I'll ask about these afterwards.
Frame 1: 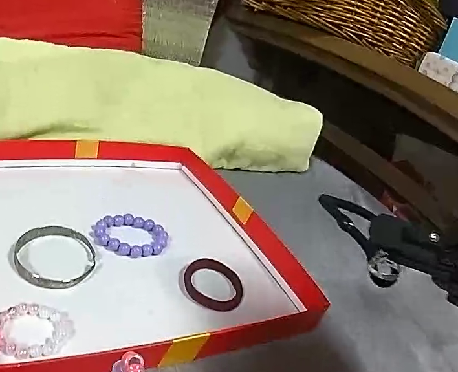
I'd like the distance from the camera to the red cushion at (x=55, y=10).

0.764 m.

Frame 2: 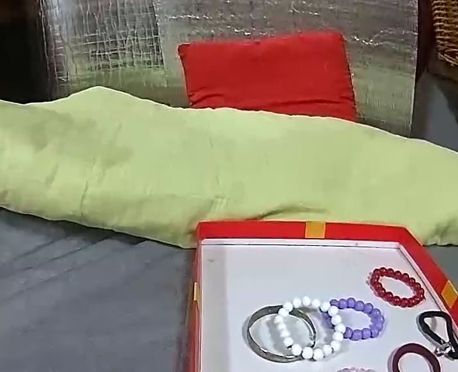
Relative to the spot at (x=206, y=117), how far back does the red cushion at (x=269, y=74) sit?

0.191 m.

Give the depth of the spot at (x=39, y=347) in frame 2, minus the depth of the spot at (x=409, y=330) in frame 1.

-0.072 m.

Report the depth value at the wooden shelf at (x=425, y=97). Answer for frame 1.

0.596 m.

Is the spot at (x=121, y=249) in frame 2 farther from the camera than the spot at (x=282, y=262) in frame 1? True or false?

True.

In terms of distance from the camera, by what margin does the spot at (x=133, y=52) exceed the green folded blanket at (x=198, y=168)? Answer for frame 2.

0.516 m.

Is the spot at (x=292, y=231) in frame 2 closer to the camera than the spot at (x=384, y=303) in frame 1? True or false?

False.

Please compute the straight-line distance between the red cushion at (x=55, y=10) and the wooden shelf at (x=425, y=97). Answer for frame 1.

0.737 m.

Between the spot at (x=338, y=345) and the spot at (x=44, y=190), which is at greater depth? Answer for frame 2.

The spot at (x=44, y=190).

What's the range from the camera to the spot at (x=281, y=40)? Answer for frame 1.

0.909 m.

